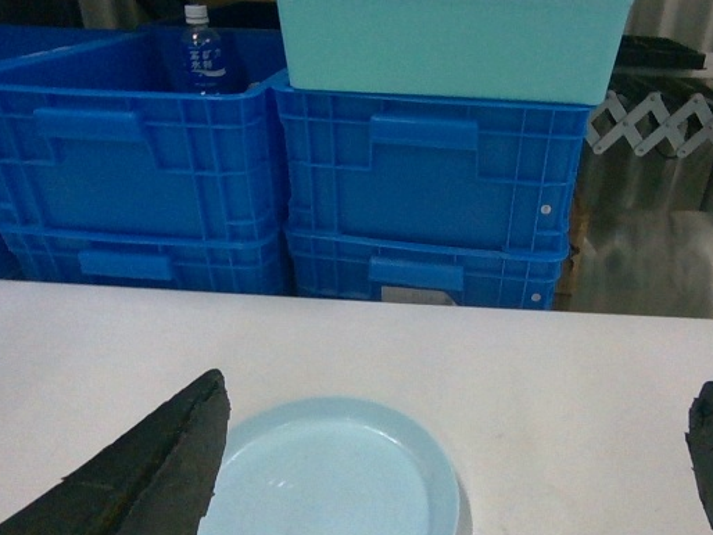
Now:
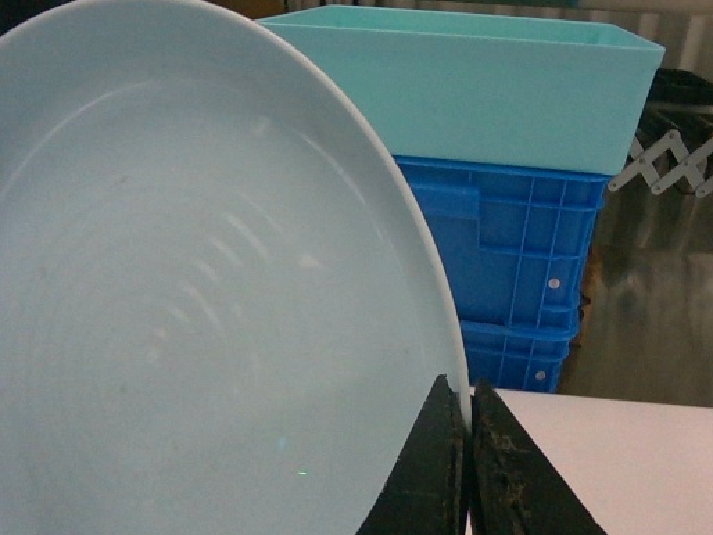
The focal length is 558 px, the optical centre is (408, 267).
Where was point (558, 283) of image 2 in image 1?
[549, 209]
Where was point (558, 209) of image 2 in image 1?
[547, 139]
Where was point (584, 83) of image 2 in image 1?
[569, 17]
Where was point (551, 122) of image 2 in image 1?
[540, 55]
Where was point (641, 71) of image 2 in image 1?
[618, 7]
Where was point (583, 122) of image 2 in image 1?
[569, 54]
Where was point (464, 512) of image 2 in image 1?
on the gripper
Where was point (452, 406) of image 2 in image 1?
on the gripper
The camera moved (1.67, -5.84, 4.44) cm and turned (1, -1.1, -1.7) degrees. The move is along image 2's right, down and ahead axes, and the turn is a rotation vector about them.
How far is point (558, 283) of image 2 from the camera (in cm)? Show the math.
In image 1: (549, 209)
Lens distortion: small
Without the rotation = (549, 209) rotated by (-1, 1.1, 1.7) degrees = (562, 223)
Shift in y = 223 - 283 = -60 px
Pixels from centre = 223 - 267 = -44 px
Depth = (focal length * move down - pixels from centre * move ahead) / shift = (558 * (-5.84) - (-44) * 4.44) / (-60) = (-3258.72 - (-195.36)) / (-60) = -3063.36 / (-60) = 51.1 cm
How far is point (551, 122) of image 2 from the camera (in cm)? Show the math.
In image 1: (540, 55)
Lens distortion: small
Without the rotation = (540, 55) rotated by (-1, 1.1, 1.7) degrees = (557, 69)
Shift in y = 69 - 122 = -53 px
Pixels from centre = 69 - 267 = -198 px
Depth = (focal length * move down - pixels from centre * move ahead) / shift = (558 * (-5.84) - (-198) * 4.44) / (-53) = (-3258.72 - (-879.12)) / (-53) = -2379.6 / (-53) = 44.9 cm
